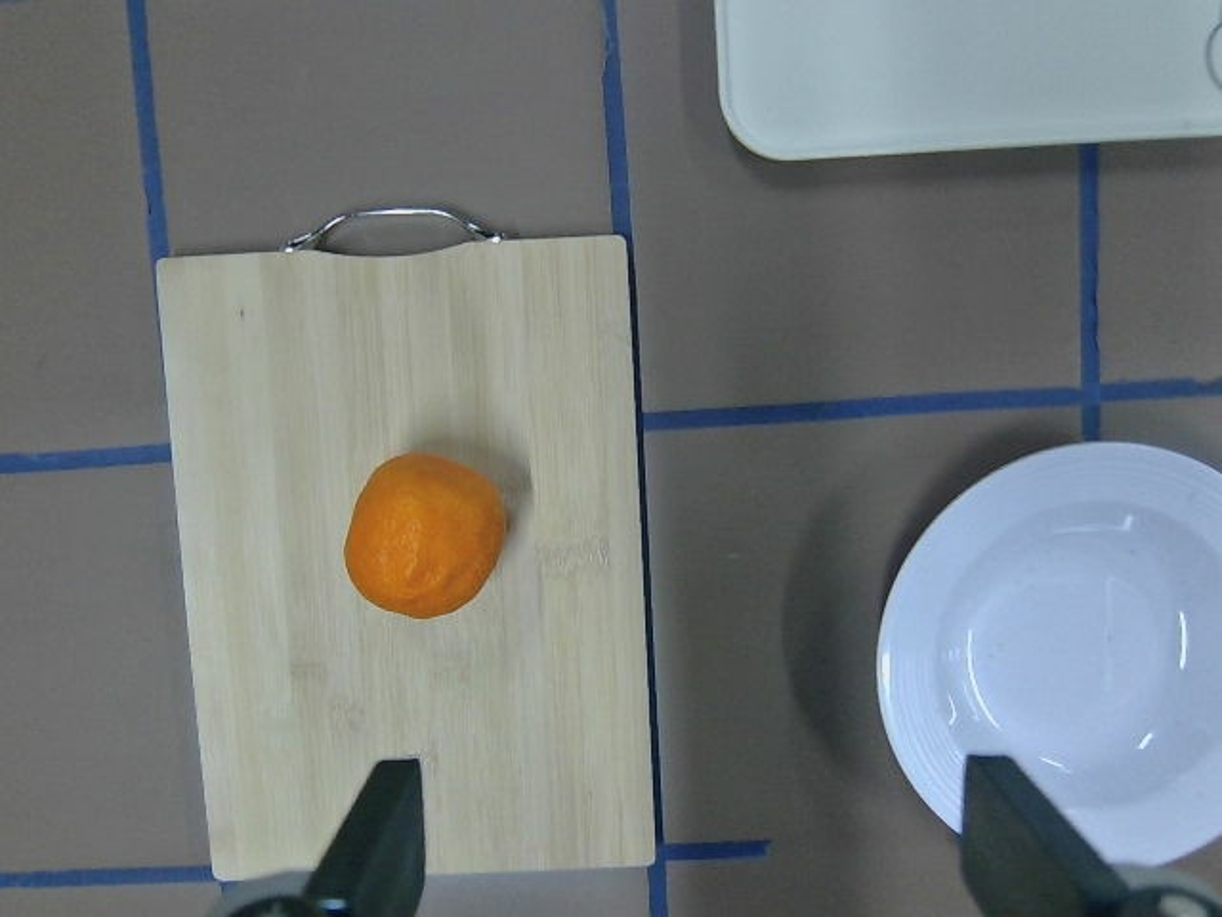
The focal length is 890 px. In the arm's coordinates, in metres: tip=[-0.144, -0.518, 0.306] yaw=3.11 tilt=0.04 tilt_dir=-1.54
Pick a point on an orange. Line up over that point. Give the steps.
Orange: at (424, 535)
Where the gripper would land: (646, 530)
Gap right in the image ≈ -0.098 m
Gap up in the image ≈ 0.011 m
Image right, in the arm's axes = (cos(yaw), sin(yaw)) = (cos(3.11), sin(3.11)) = (-1.000, 0.032)
Image up, in the arm's axes = (-sin(yaw), cos(yaw)) = (-0.032, -1.000)
Move = gap right · image right + gap up · image up = -0.098 · (-1.000, 0.032) + 0.011 · (-0.032, -1.000) = (0.098, -0.014) m
New position = tip + move = (-0.144, -0.518) + (0.098, -0.014) = (-0.046, -0.532) m
Distance to move = √(0.098² + (-0.014)²) = 0.099 m
Already lined up (within 0.02 m)? 0.099 ≥ 0.02, so no
